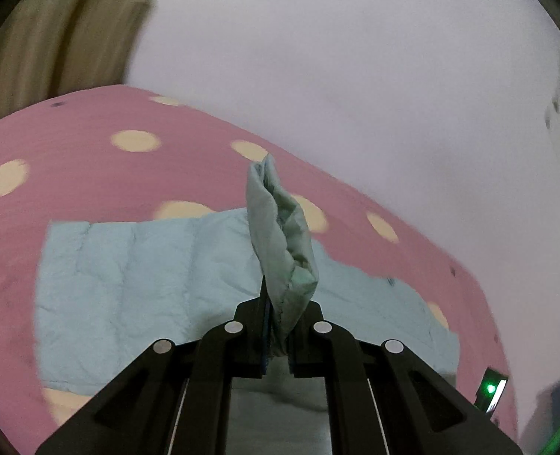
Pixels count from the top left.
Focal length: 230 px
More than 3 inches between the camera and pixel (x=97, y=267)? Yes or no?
yes
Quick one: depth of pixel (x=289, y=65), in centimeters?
58.7 centimeters.
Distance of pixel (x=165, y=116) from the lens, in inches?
I'd estimate 21.5 inches.
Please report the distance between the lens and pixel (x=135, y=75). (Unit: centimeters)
66.2 centimeters from the camera.
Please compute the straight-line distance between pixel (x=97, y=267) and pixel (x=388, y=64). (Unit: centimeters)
It's about 81.5 centimeters.
